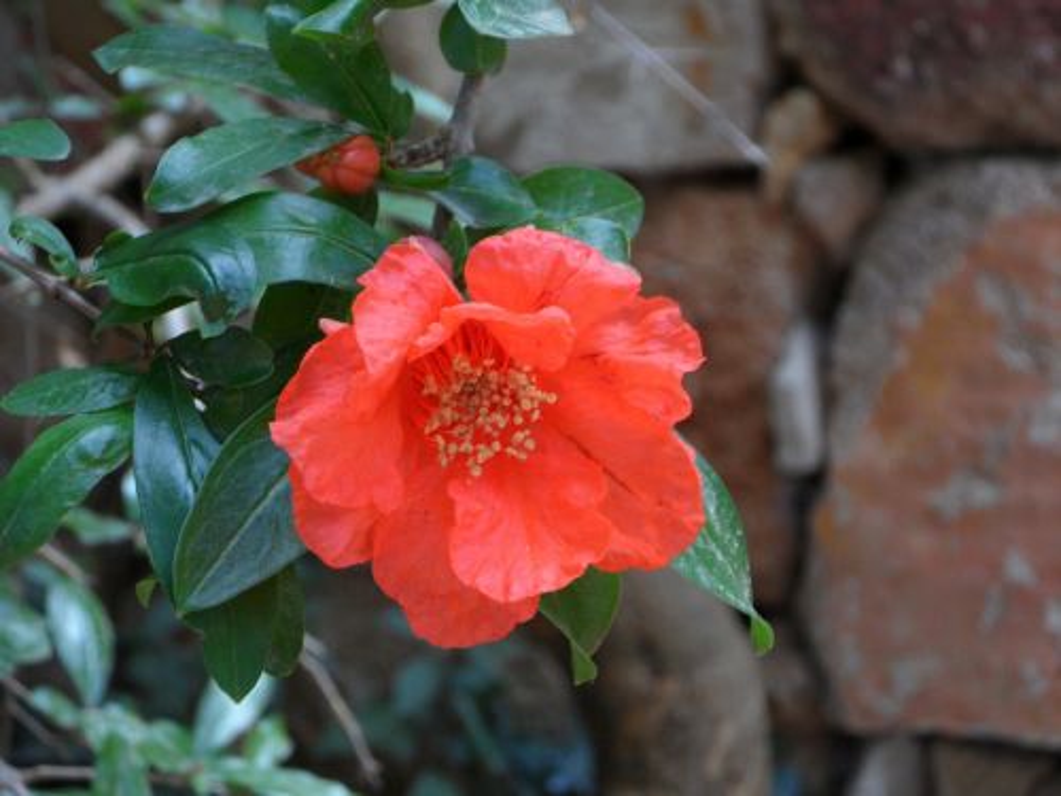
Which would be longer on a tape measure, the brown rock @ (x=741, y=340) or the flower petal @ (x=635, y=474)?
the brown rock
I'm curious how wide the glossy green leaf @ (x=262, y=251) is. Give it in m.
0.016 metres
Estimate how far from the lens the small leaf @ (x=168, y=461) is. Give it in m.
0.326 metres
